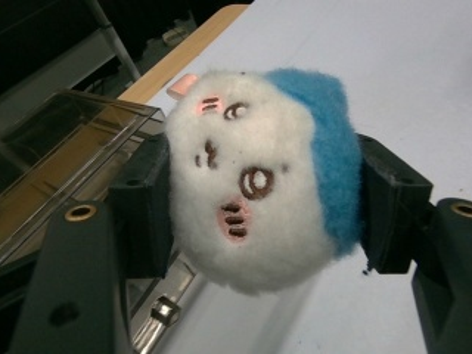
### Not the length, the width: how wide is the plush toy located at [263, 189]? Reply in plain English.
My estimate is 1.9 in.

### For this image, determine the depth of the plush toy located at [263, 189]. Reply in plain English.
Estimated at 2.9 in.

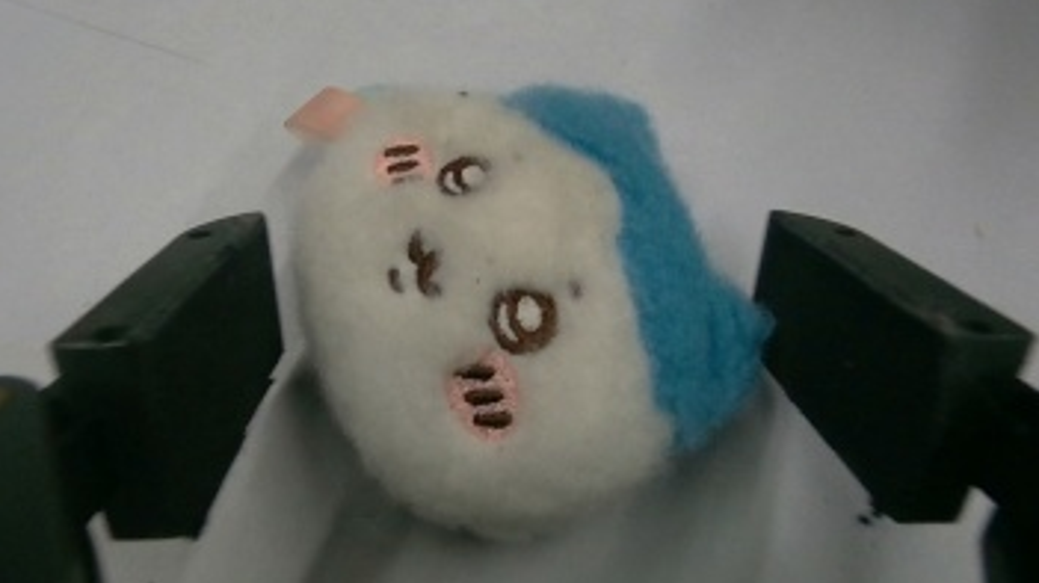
### Not the length, the width: how wide is the small plush toy located at [507, 300]? Reply in plain English.
My estimate is 2.0 in.

### For this image, determine the depth of the small plush toy located at [507, 300]. Reply in plain English.
Estimated at 3.0 in.

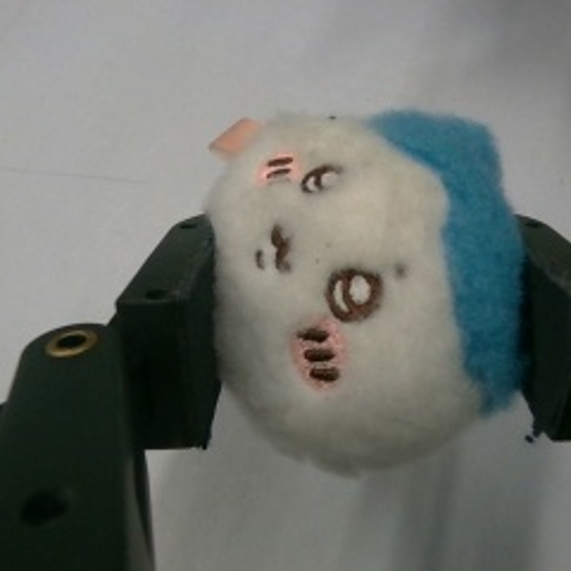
### For this image, determine the depth of the plush toy located at [365, 310]. Reply in plain English.
Estimated at 2.9 in.

